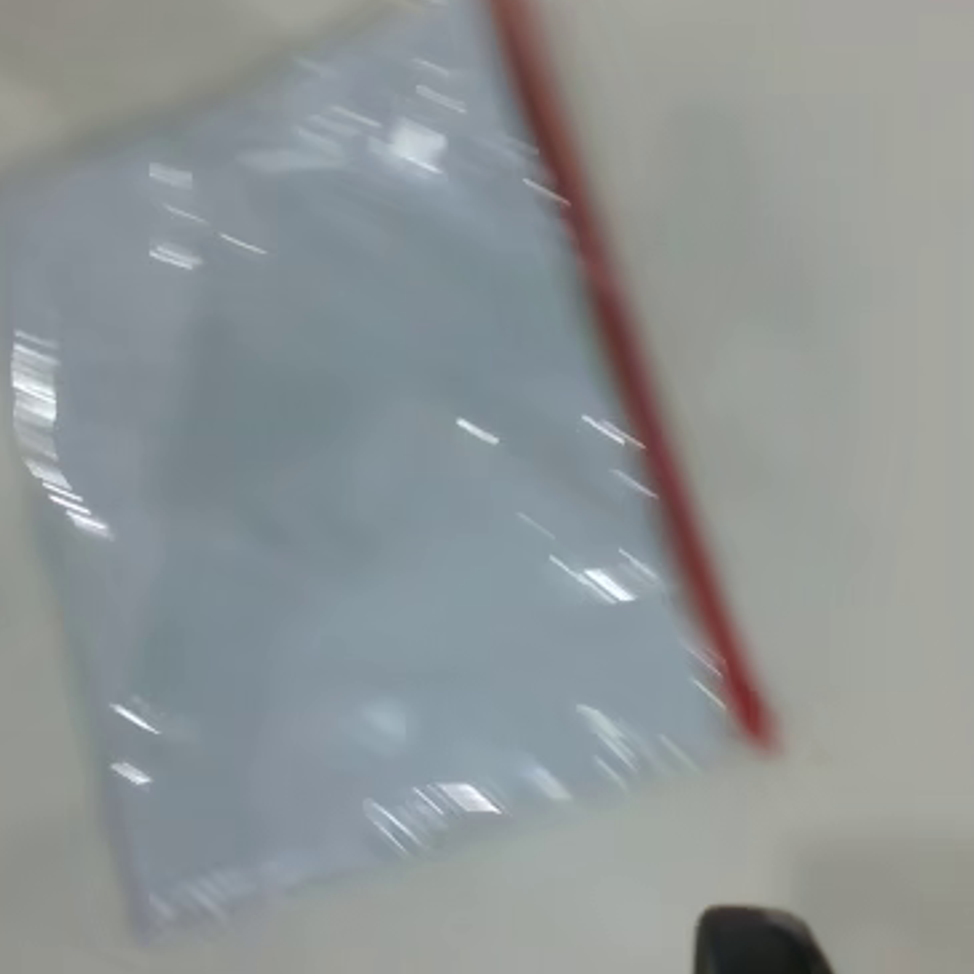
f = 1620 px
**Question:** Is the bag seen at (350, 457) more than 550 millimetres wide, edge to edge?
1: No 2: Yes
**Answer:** 1

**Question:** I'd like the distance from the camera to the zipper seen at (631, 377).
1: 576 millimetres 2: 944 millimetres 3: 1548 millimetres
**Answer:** 1

